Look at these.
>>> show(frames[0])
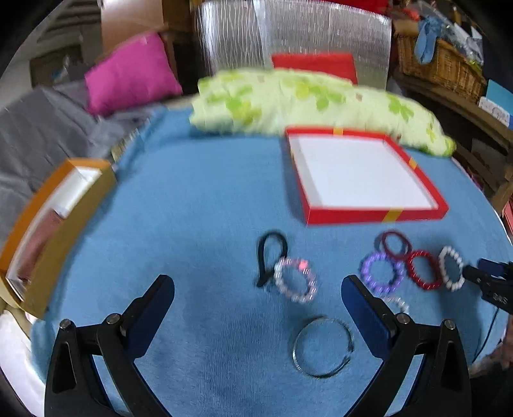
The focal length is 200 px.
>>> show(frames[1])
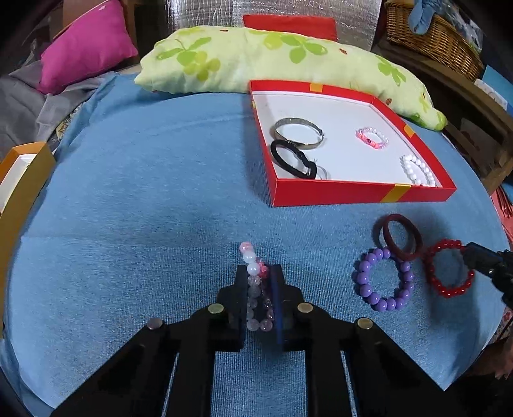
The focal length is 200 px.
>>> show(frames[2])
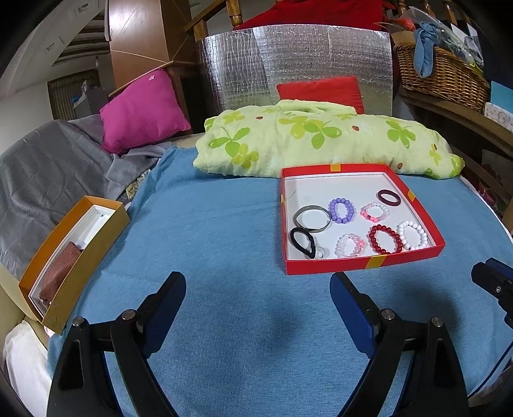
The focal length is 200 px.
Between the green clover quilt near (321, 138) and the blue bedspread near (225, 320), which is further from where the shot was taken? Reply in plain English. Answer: The green clover quilt, by depth.
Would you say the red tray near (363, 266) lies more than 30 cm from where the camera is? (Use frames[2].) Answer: no
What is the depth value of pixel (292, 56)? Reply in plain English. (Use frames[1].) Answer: It's roughly 26.4 cm from the lens.
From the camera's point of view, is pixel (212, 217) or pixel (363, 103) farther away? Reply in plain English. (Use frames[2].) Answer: Pixel (363, 103), it's more distant.
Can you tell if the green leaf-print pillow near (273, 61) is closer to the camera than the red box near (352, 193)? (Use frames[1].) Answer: no
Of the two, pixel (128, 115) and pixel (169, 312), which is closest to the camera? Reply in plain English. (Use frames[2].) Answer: Pixel (169, 312).
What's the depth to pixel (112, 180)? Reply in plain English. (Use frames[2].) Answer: It's 52.1 cm away.
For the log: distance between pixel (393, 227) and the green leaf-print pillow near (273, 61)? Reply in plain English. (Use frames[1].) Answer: Around 33.1 cm.
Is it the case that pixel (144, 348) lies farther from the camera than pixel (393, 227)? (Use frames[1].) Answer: no
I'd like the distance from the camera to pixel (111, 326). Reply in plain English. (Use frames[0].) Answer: The camera is 5.4 cm from pixel (111, 326).
